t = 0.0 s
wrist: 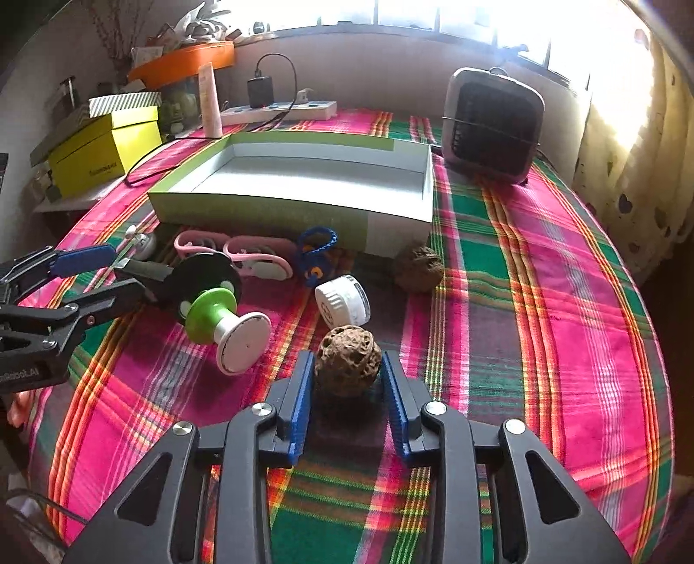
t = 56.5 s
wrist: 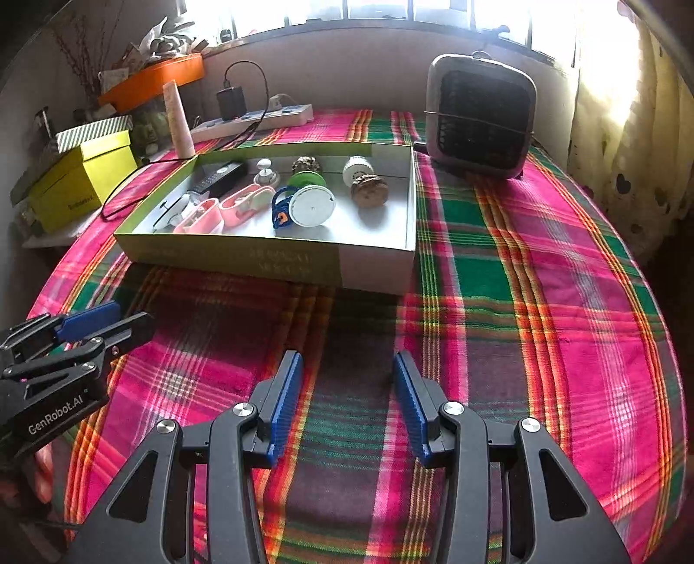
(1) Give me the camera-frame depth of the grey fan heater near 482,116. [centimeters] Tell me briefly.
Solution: Somewhere near 19.5 cm.
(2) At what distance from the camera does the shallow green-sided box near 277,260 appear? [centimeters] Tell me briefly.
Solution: 14.7 cm from the camera.
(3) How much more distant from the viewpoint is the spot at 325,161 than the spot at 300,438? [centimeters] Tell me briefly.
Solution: Just about 13.2 cm.
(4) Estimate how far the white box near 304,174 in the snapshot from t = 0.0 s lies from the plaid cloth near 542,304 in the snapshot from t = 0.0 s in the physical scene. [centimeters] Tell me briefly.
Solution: Around 24.5 cm.
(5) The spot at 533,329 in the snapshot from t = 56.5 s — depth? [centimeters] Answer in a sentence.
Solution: I'd estimate 13.1 cm.
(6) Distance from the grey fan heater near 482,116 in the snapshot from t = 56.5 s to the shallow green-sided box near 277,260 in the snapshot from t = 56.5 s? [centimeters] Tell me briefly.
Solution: Just about 23.6 cm.
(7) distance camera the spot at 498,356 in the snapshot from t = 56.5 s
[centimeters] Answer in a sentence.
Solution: I'd estimate 12.4 cm.
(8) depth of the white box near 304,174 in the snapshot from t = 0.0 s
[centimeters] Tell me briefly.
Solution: Depth: 25.2 cm.
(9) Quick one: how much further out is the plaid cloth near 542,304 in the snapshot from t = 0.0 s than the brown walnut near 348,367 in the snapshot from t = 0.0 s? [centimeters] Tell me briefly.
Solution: 4.7 cm more distance.
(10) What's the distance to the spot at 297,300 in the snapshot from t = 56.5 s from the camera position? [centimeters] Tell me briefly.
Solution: About 15.4 cm from the camera.
